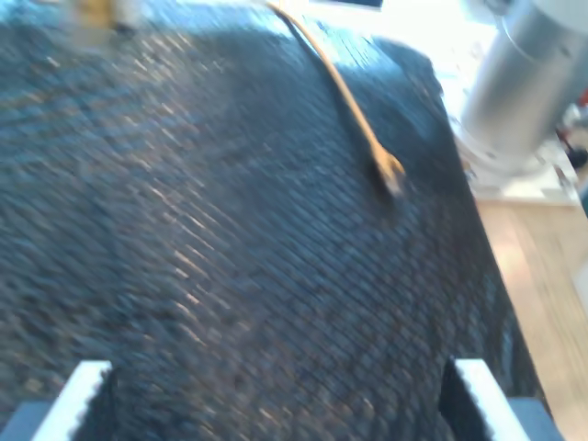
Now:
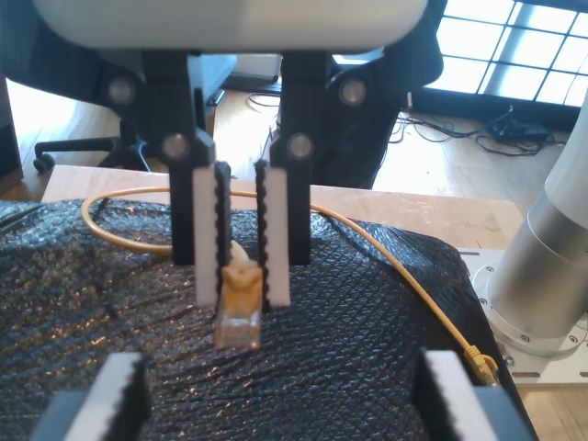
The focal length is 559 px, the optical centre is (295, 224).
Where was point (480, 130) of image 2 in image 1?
out of view
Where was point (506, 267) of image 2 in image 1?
[480, 82]
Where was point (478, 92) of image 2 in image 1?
out of view
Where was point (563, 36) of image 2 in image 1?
out of view
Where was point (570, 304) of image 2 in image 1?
[540, 118]
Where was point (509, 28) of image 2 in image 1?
out of view
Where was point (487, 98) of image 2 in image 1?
out of view
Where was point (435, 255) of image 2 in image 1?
[406, 63]
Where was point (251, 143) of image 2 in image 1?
out of view
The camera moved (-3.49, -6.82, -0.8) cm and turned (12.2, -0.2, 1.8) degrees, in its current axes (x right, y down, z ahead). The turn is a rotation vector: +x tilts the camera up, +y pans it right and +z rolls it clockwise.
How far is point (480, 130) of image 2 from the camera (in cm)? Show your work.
In image 1: out of view, so can't triangulate
Depth by eye ≈ 245.7 cm
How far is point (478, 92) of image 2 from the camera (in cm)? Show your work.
In image 1: out of view, so can't triangulate
Depth by eye ≈ 248.1 cm
